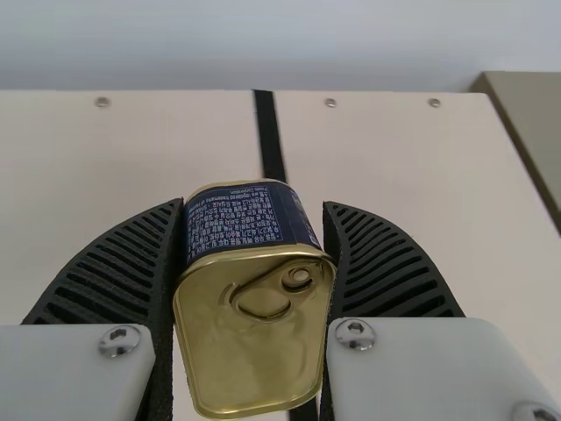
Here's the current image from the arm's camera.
### Please report the distance between the lens and the point at 278,155. Use cm.
36.9 centimetres.

### Please report the distance between the lens and the point at 54,231. Use cm.
29.8 centimetres.

### Please report the distance between the lens and the point at 459,181. Use cm.
39.2 centimetres.

### Please report the distance between the lens and the point at 517,316. Use cm.
32.8 centimetres.

### Please report the distance between the lens and the point at 107,203. Use cm.
31.6 centimetres.

